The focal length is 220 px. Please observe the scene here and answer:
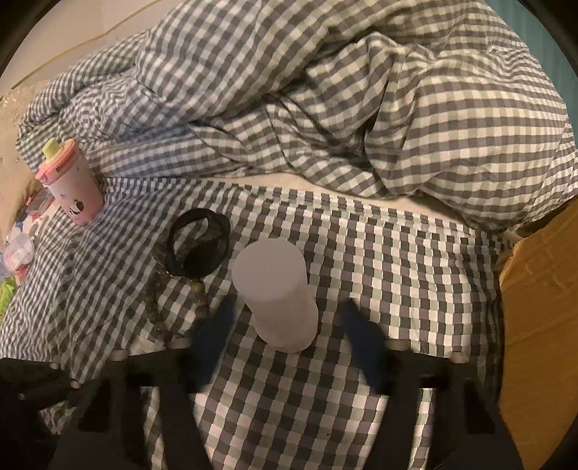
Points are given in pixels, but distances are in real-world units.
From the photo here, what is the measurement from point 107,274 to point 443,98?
1.271ft

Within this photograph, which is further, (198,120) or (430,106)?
(198,120)

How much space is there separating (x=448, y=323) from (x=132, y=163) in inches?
17.69

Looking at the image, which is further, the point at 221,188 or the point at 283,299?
the point at 221,188

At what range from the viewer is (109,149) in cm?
26.7

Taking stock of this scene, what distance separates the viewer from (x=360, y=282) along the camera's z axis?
0.602ft

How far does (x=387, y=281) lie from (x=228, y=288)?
0.14 meters

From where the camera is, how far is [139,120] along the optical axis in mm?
213

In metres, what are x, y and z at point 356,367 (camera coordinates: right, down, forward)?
(0.050, 0.092, 0.141)

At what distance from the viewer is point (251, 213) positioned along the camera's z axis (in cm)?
23.5

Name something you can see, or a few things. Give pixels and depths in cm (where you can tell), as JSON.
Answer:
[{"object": "frosted white cylinder", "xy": [279, 289], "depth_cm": 8.7}, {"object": "pink cup", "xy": [72, 184]}, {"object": "cardboard box", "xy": [534, 325]}, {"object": "bunched checked duvet", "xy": [361, 90], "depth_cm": 16.0}]

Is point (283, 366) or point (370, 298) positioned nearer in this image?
point (283, 366)

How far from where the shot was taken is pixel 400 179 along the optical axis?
0.20 meters

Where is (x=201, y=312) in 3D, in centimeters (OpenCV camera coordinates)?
(-7.5, 6.0, 17.3)

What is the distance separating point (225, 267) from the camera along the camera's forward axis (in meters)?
0.20

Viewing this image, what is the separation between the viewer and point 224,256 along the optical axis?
0.20 meters

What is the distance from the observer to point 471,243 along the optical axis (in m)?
0.18

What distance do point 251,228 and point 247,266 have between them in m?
0.13
